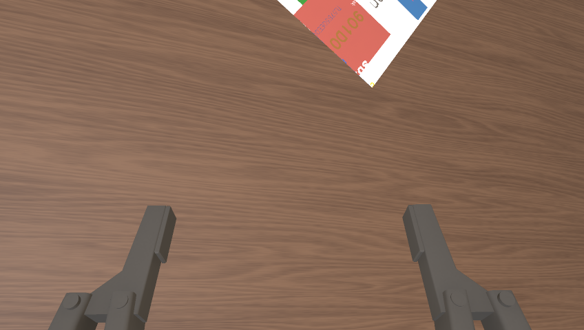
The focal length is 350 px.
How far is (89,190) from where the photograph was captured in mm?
223

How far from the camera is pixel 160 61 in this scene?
0.824 feet

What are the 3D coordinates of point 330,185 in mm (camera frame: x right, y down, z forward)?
(30, 17, 277)

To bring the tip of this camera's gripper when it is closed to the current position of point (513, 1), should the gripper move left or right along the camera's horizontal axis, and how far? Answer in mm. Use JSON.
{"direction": "right", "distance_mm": 247}

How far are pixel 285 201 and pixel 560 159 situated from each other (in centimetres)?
30.8

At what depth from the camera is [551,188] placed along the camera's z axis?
0.354 meters

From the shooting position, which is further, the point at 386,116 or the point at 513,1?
the point at 513,1

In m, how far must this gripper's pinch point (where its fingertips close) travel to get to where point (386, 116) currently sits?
0.198

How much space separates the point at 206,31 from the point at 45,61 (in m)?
0.109

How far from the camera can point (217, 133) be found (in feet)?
0.837

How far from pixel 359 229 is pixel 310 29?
0.172 m

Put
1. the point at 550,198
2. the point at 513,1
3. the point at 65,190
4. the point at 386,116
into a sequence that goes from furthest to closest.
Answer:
the point at 513,1 > the point at 550,198 > the point at 386,116 > the point at 65,190

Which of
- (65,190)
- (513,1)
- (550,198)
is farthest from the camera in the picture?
(513,1)

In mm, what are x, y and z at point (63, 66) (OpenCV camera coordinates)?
(-152, -65, 230)

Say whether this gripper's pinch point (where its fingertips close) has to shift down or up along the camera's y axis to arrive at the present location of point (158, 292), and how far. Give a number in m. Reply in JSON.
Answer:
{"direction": "down", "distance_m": 0.065}

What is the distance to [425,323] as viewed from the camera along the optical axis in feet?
0.927

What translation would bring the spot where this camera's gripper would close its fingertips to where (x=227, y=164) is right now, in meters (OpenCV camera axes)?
(-0.046, -0.018, 0.118)

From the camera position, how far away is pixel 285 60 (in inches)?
11.15

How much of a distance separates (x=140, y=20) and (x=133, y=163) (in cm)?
10.5

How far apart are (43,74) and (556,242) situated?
459 mm

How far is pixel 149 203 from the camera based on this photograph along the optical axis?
0.233 meters

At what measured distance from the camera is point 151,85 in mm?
246

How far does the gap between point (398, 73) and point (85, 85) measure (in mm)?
252

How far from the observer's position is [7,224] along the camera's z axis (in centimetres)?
20.6

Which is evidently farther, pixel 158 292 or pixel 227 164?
pixel 227 164

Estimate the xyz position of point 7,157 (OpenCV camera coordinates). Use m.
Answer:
(-0.173, -0.005, 0.212)

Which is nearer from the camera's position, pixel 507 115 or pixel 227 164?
pixel 227 164
